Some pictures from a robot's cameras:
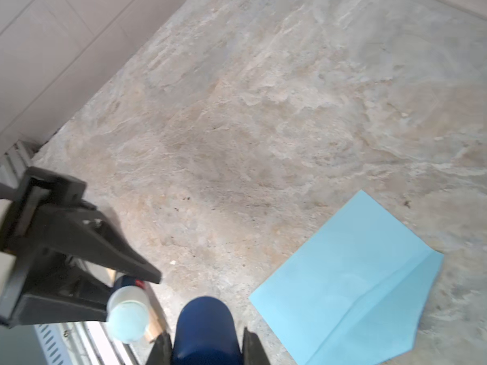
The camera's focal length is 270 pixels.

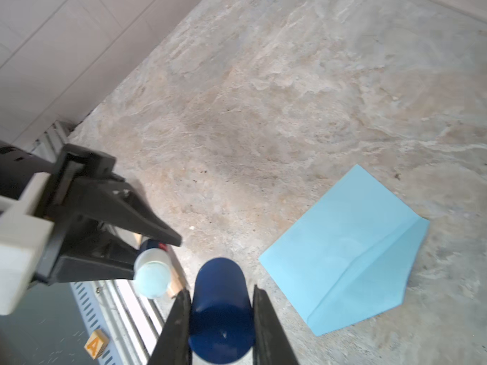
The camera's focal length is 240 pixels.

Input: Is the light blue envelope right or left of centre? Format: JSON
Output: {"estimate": "right"}
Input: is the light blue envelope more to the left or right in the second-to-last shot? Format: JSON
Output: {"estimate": "right"}
